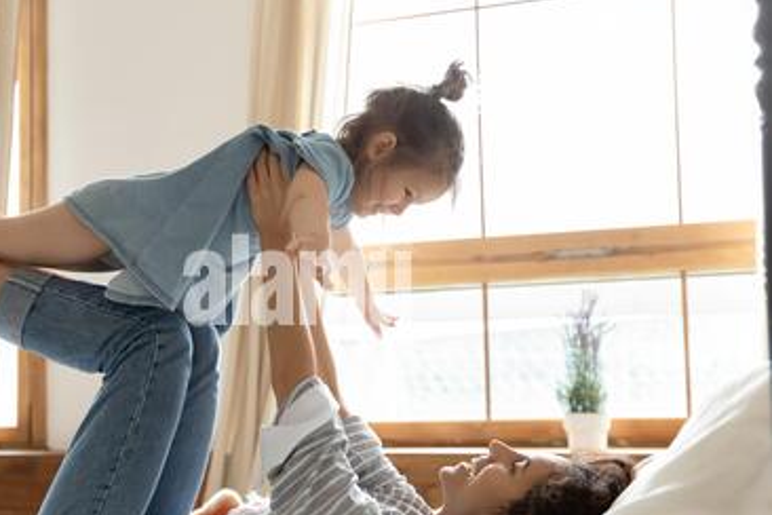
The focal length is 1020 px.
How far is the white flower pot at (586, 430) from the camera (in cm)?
246.9
